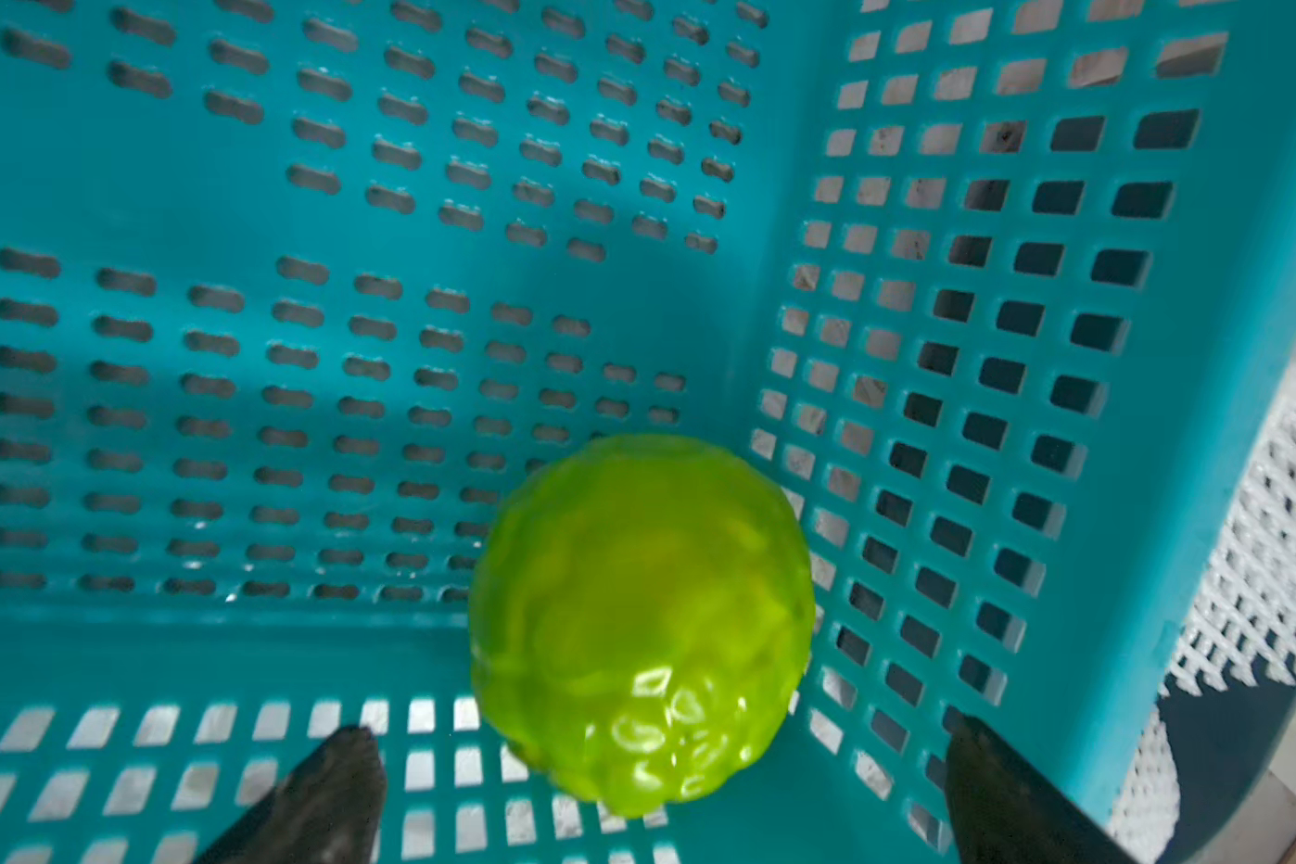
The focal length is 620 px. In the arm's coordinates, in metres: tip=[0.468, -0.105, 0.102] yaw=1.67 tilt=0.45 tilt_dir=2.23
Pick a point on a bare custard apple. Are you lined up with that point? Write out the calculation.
Bare custard apple: at (638, 622)
Going straight down, the gripper lands at: (638, 700)
Offset right in the picture ≈ 0.001 m
Offset up in the picture ≈ 0.012 m
Picture right, in the arm's axes = (cos(yaw), sin(yaw)) = (cos(1.67), sin(1.67)) = (-0.099, 0.995)
Picture up, in the arm's axes = (-sin(yaw), cos(yaw)) = (-0.995, -0.099)
Move = offset right * picture right + offset up * picture up = 0.001 * (-0.099, 0.995) + 0.012 * (-0.995, -0.099) = (-0.012, 0.000) m
New position = tip + move = (0.468, -0.105) + (-0.012, 0.000) = (0.456, -0.105) m
Distance to move = sqrt((-0.012)^2 + 0.000^2) = 0.012 m
Lined up (within 0.02 m)? 0.012 < 0.02, so yes
